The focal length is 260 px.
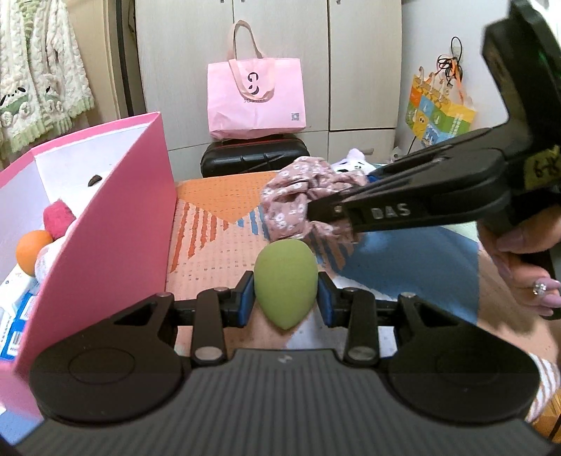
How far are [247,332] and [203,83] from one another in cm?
89.8

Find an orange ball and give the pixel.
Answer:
[33,251]

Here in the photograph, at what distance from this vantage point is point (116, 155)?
261 mm

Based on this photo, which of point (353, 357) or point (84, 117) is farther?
point (84, 117)

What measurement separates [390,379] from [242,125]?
82.8cm

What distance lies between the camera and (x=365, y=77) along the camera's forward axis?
0.93 m

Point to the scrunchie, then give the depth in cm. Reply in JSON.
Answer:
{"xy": [298, 196], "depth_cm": 19.9}

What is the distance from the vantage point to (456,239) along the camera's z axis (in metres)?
0.23

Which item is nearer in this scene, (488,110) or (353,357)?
(353,357)

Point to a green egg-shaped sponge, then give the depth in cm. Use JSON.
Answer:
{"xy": [286, 281], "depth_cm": 13.4}

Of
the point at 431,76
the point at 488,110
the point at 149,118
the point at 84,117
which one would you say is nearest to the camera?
the point at 149,118

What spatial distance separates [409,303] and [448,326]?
0.064 ft

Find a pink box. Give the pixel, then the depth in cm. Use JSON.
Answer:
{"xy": [116, 225], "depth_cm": 11.8}

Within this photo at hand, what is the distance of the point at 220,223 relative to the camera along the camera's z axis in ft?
0.87

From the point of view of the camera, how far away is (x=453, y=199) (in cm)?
8.4

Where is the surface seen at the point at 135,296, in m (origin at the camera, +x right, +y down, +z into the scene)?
(-0.084, 0.045, 0.127)

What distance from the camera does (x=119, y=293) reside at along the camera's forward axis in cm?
10.7

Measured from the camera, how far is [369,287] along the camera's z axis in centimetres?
19.2

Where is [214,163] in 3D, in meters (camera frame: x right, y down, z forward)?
(-0.215, -0.166, 0.791)

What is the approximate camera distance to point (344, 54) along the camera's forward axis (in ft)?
2.83

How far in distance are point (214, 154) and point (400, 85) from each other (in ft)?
2.84
